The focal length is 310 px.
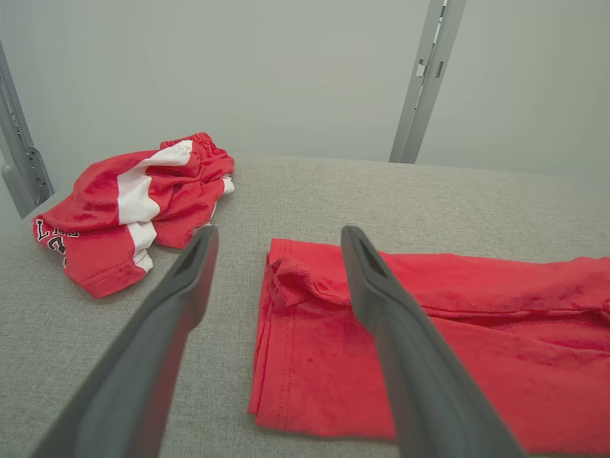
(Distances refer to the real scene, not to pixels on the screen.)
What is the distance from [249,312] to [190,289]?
172 millimetres

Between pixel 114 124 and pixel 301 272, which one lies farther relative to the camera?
pixel 114 124

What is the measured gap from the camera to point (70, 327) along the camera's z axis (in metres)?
0.210

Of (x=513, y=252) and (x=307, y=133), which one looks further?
(x=307, y=133)

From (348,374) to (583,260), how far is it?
0.783ft

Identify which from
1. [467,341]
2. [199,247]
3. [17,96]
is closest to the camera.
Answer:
[199,247]

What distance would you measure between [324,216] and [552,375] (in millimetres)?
223

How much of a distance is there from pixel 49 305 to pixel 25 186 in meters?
0.699

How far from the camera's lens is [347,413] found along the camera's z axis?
0.192 m

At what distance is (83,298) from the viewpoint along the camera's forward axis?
22.9 centimetres

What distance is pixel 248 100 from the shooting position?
0.738 m

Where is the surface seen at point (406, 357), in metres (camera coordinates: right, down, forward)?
(0.022, 0.027, 0.069)

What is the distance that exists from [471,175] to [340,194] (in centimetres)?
25.1

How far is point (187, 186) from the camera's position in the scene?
0.322m

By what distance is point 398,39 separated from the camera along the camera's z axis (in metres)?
0.695

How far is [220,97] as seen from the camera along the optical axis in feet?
2.383

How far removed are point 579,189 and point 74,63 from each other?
3.363ft

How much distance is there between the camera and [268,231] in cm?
31.9

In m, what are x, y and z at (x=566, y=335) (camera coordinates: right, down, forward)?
(0.193, 0.079, 0.249)

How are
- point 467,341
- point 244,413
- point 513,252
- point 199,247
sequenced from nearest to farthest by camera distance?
1. point 199,247
2. point 244,413
3. point 467,341
4. point 513,252

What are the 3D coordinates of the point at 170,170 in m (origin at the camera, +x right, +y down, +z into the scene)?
(-0.145, -0.064, 0.319)

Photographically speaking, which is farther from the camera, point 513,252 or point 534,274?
point 513,252

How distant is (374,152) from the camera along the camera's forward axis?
0.841 m
